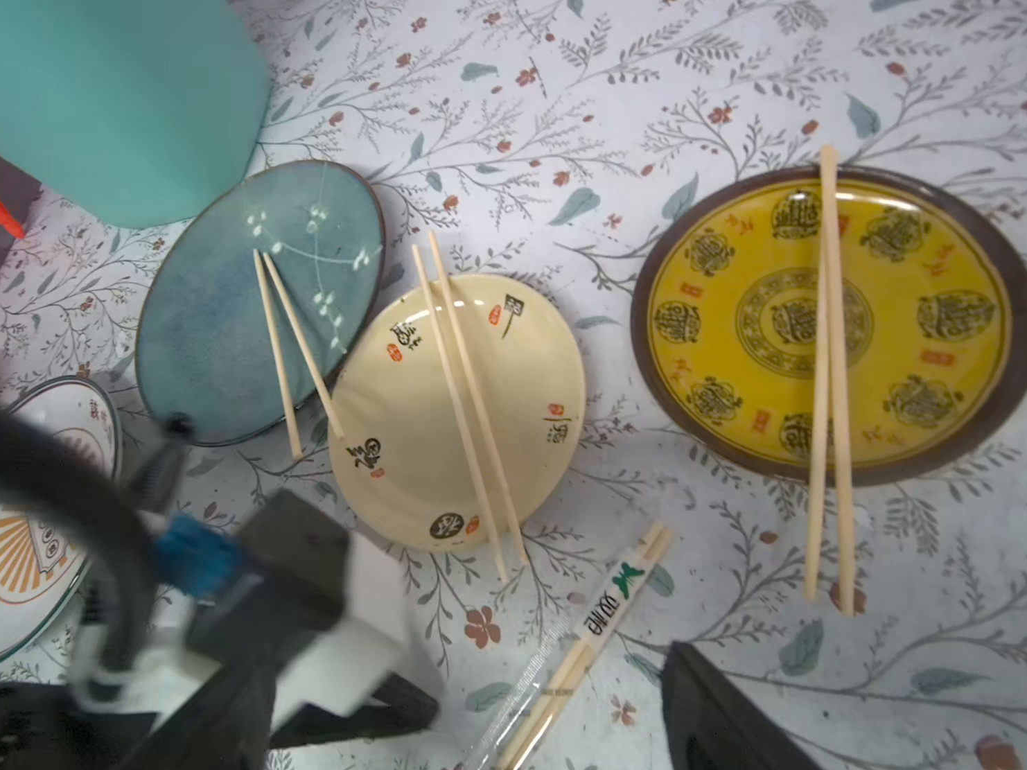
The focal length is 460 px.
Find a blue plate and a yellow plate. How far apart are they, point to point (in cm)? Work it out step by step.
Blue plate: pixel (301, 212), depth ≈ 36.2 cm
Yellow plate: pixel (943, 319), depth ≈ 20.2 cm
Gap across the image ≈ 35.3 cm
Depth gap = 36.2 - 20.2 = 16.0 cm
Distance = √(gap across the image² + depth gap²) = √(35.3² + 16.0²) = 38.8 cm
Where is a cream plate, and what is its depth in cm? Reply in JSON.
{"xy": [398, 460], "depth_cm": 27.1}
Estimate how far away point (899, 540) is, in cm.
18.6
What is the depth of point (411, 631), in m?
0.241
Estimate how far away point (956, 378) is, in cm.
19.1
